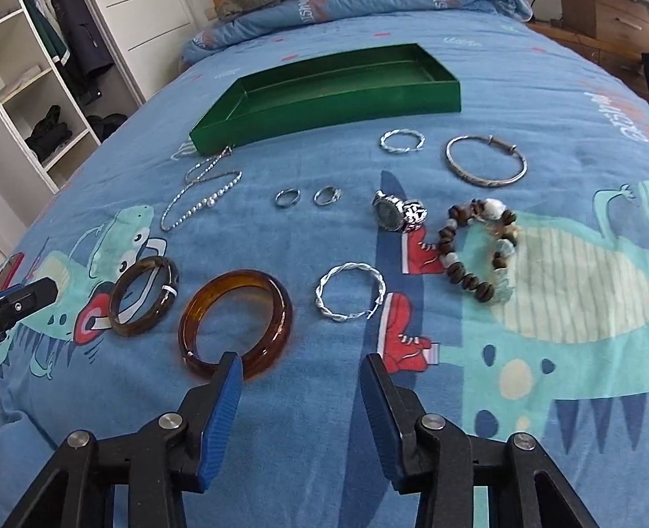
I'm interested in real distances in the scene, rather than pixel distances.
direct distance the point at (552, 428)–the point at (110, 160)	29.7 inches
camera range to the point at (552, 428)	4.3 inches
the point at (234, 92) vs the point at (282, 332) nearer	the point at (282, 332)
further back: the point at (568, 308) or the point at (110, 160)	the point at (110, 160)
depth of the point at (340, 356)	6.3 inches
distance from camera to the point at (448, 317)	6.3 inches
the point at (568, 308) → the point at (340, 356) length	5.3 inches
